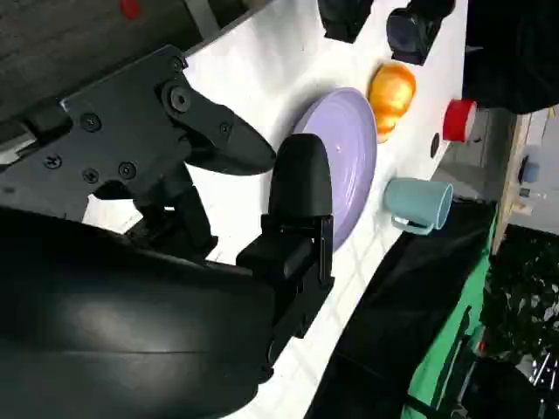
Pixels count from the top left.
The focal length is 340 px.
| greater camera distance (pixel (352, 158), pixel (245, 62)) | Pixel (352, 158) |
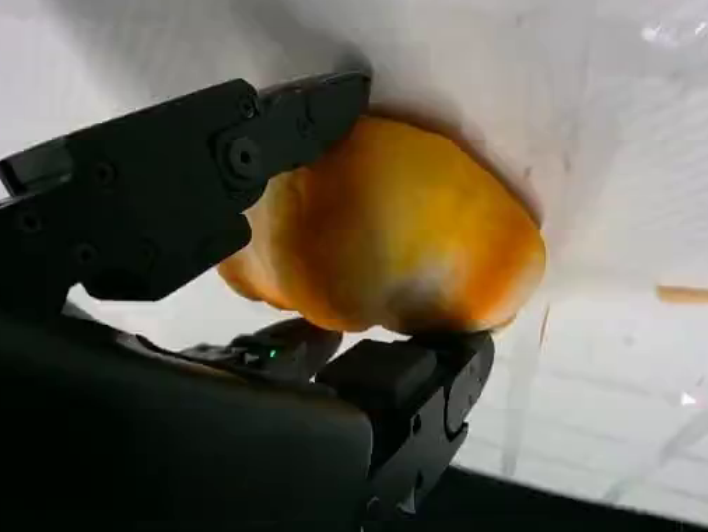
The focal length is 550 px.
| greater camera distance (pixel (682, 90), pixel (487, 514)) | Pixel (487, 514) |
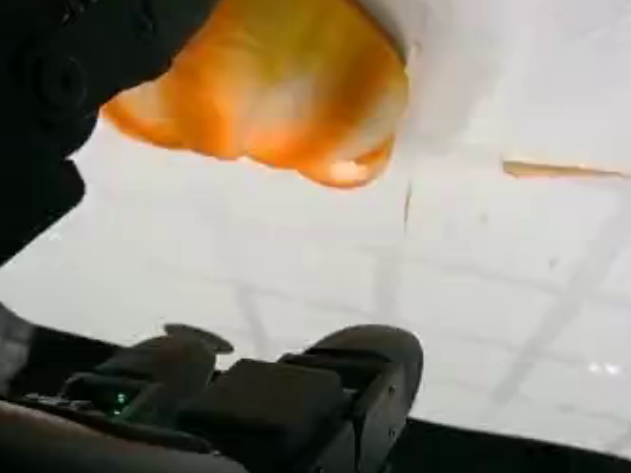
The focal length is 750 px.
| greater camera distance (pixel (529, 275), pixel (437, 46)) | Pixel (529, 275) |
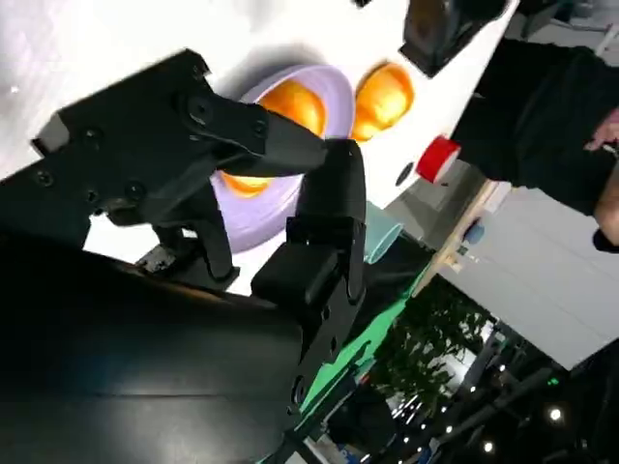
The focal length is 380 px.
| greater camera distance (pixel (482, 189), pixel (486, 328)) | Pixel (486, 328) |
